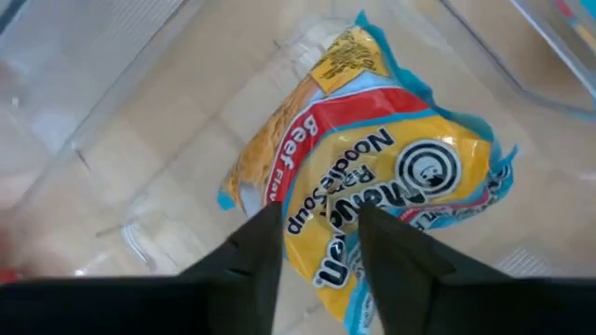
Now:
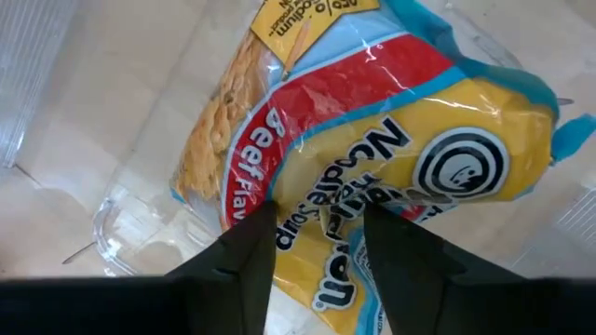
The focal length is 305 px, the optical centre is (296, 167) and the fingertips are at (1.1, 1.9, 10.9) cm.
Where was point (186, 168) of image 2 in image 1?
[242, 167]
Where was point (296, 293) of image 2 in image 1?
[301, 266]
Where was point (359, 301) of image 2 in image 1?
[352, 283]
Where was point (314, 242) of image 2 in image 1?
[319, 226]
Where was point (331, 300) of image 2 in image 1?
[329, 277]
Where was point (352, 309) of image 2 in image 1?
[345, 289]
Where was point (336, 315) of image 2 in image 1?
[332, 293]
